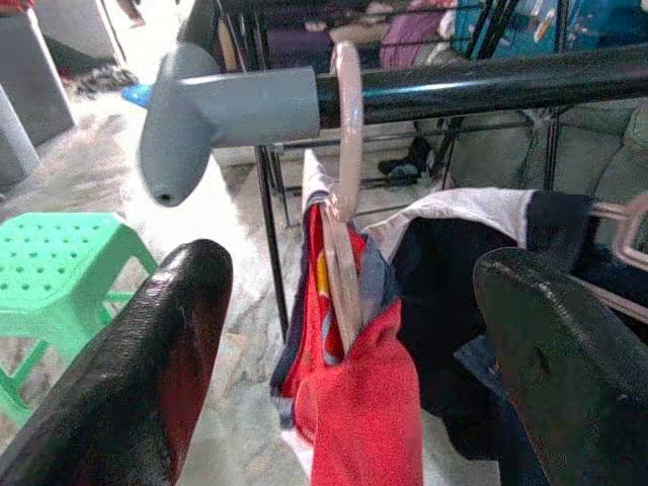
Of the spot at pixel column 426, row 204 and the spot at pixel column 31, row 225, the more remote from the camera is the spot at pixel column 31, row 225.
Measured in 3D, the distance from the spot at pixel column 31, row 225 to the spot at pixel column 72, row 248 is 12.8 cm.
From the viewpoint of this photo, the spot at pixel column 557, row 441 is 7.2 cm away.
